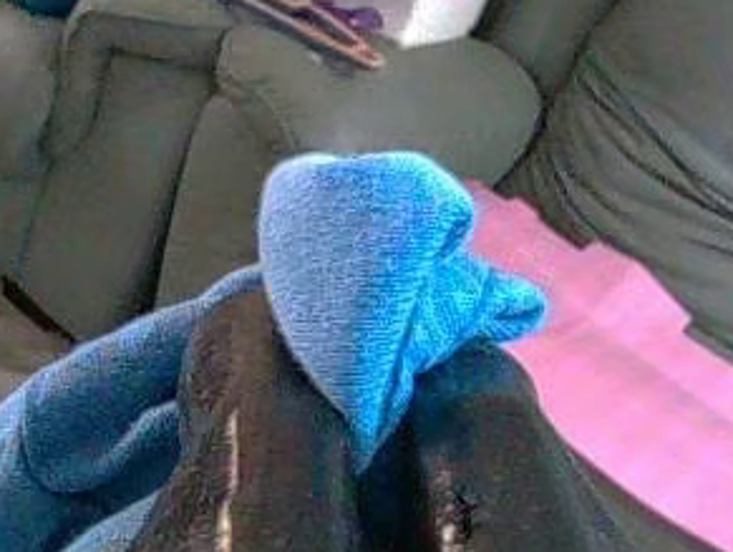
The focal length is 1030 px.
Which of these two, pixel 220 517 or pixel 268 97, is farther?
pixel 268 97

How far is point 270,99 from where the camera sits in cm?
108.0

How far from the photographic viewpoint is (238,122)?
111.0 centimetres

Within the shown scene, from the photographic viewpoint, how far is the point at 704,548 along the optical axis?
2.940ft

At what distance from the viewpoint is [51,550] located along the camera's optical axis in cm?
11.9

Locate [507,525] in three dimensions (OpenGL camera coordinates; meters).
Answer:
(0.009, -0.016, -0.065)

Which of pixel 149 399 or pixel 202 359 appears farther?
pixel 149 399

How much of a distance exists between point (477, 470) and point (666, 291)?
1.29 m

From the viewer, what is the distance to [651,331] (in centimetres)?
120.5

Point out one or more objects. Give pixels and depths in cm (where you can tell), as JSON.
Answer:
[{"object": "pink sheet", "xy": [653, 394], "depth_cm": 106.5}, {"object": "grey sofa", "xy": [724, 117]}]

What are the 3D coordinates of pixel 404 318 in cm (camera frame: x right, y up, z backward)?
(0.3, -0.3, -7.5)

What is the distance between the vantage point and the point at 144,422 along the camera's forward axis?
11.3 centimetres

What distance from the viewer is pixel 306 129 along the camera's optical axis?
3.483 feet

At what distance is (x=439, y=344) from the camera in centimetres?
7.9

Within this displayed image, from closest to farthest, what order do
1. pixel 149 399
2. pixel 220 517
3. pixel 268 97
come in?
1. pixel 220 517
2. pixel 149 399
3. pixel 268 97

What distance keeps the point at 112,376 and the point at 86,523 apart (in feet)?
0.06
